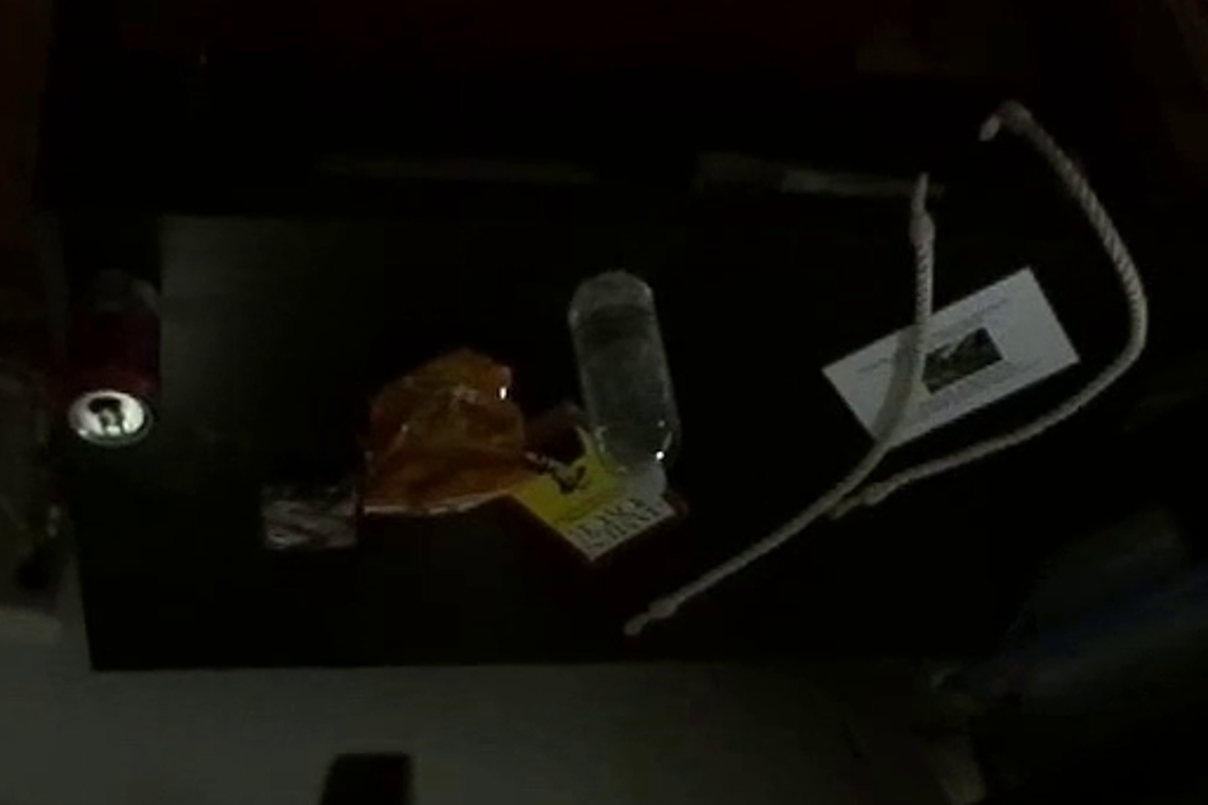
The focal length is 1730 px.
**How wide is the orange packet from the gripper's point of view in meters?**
0.12 m.

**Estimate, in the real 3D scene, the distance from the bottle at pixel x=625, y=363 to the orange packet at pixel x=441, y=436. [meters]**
0.15 m.

